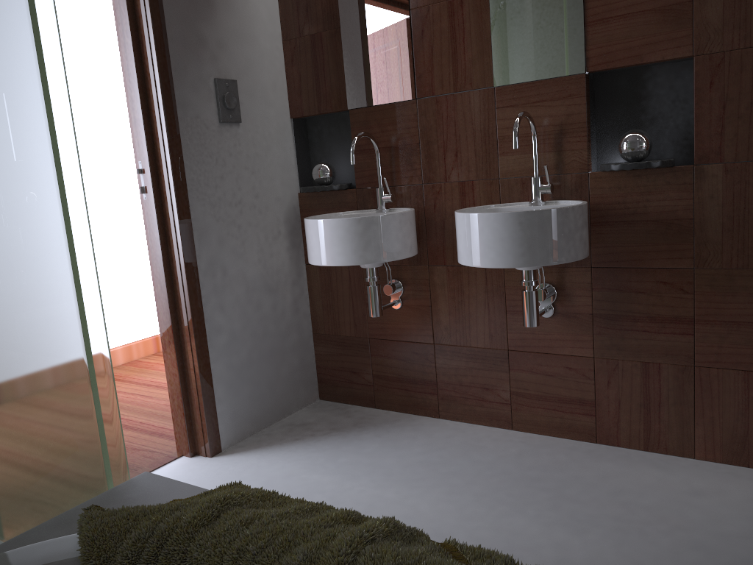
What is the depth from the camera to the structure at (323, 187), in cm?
277.2
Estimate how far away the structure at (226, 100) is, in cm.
250.2
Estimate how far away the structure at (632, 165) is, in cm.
207.2
